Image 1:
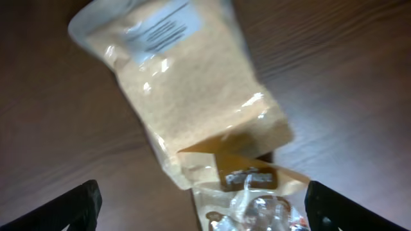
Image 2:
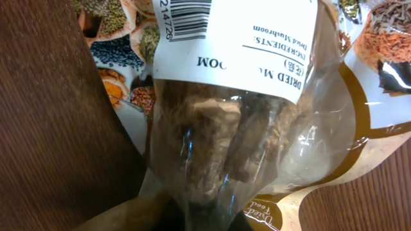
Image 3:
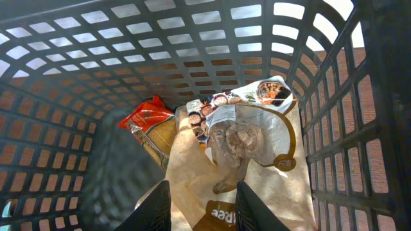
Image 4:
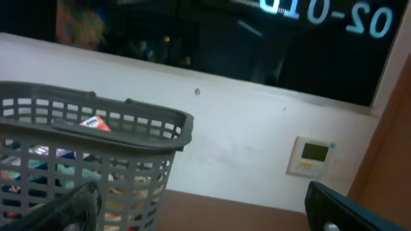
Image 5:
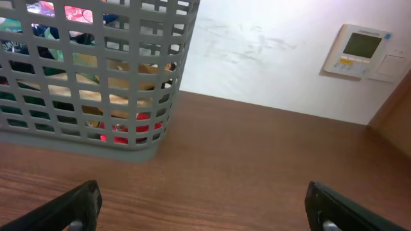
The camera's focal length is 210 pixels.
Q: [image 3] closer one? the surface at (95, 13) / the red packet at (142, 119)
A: Closer: the surface at (95, 13)
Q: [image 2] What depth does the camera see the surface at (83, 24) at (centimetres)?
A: Estimated at 9.9 cm.
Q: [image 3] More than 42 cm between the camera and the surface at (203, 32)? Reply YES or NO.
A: NO
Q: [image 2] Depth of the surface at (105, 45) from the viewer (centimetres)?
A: Roughly 10.3 cm from the viewpoint.
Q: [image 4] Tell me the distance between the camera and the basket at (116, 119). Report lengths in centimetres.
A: 54.0 cm or so.
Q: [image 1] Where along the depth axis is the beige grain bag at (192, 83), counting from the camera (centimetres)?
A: Close to 21.6 cm.
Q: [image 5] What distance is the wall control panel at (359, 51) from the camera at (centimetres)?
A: Roughly 53.9 cm from the viewpoint.
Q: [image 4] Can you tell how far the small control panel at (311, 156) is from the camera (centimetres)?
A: Around 65.9 cm.
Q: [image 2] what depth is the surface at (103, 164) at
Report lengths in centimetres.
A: Depth: 11.6 cm.
